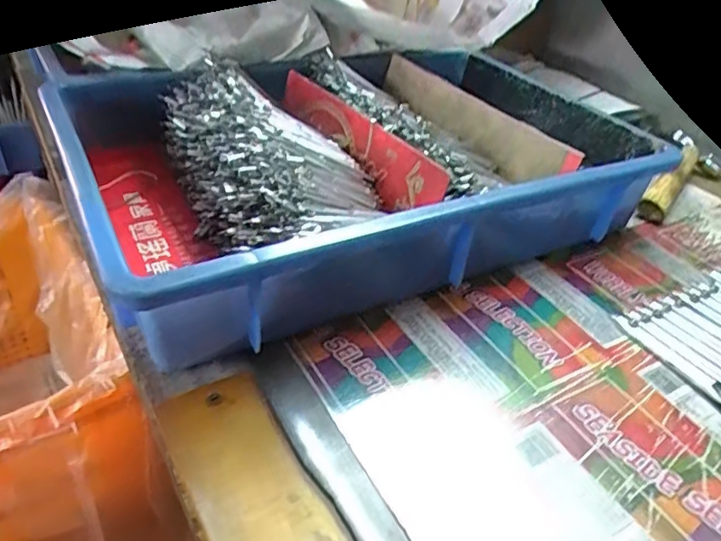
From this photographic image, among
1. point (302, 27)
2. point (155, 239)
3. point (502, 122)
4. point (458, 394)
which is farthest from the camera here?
point (302, 27)

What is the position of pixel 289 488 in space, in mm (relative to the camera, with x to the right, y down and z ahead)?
(-34, 105, 275)

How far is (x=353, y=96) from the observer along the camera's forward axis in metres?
0.480

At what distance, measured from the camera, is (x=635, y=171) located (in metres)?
0.420

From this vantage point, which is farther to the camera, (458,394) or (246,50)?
(246,50)

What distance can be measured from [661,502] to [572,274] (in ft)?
0.614

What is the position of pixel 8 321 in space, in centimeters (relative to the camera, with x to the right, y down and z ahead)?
(-44.0, 6.3, 71.8)

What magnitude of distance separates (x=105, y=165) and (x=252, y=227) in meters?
0.206

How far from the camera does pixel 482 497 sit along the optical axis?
0.282 metres

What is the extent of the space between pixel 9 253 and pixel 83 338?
0.157 meters

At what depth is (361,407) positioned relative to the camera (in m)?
0.321

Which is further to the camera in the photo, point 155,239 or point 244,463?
point 155,239

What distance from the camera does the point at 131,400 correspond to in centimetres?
48.6

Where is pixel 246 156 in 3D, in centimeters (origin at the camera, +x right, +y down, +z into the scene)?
(-7.7, -7.8, 38.9)

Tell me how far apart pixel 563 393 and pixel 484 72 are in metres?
0.377

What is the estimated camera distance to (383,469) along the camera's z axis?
0.289m

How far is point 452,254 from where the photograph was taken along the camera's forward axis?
0.381 metres

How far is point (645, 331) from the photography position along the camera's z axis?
389mm

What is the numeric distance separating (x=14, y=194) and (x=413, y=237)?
0.490m

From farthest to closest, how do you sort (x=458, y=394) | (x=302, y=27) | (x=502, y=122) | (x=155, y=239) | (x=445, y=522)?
1. (x=302, y=27)
2. (x=502, y=122)
3. (x=155, y=239)
4. (x=458, y=394)
5. (x=445, y=522)

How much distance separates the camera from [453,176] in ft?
1.283

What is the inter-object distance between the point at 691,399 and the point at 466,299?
5.87 inches

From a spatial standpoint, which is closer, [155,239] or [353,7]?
[155,239]
